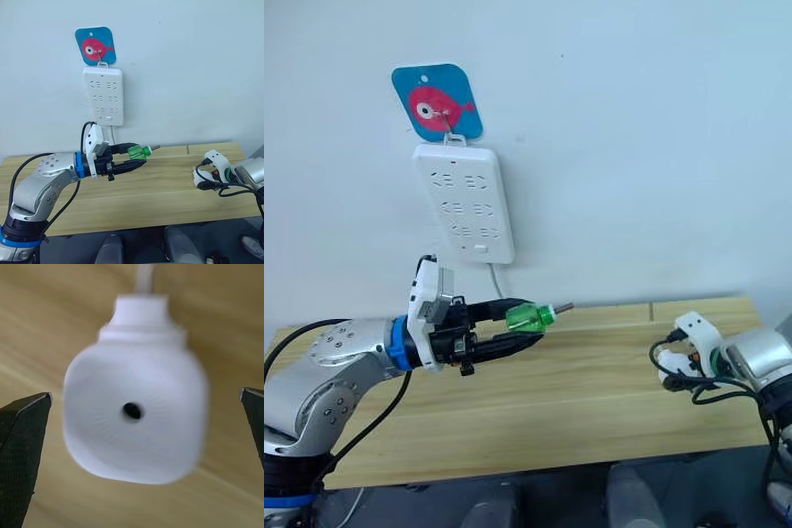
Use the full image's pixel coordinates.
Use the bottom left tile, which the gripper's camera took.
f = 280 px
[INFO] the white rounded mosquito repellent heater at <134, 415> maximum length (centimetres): 7.2
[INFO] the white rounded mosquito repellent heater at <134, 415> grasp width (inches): 1.7
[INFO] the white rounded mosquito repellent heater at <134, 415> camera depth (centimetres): 9.3
